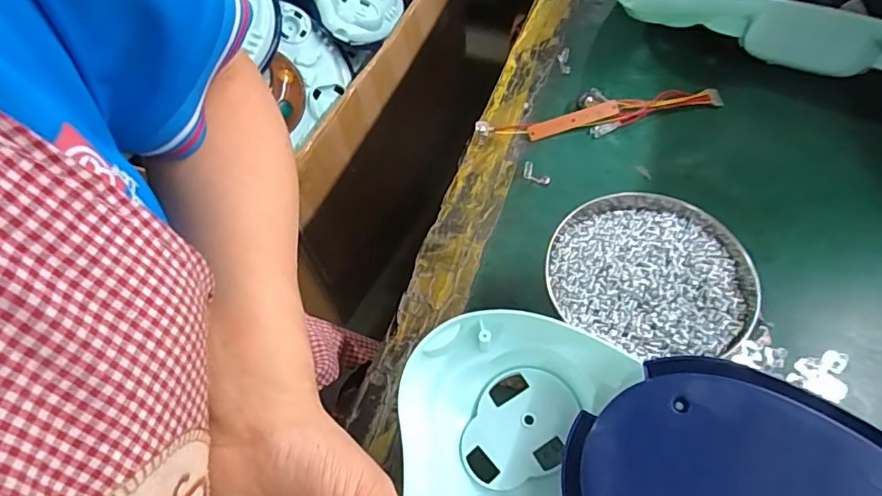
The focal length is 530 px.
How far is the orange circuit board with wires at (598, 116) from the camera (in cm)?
46.2
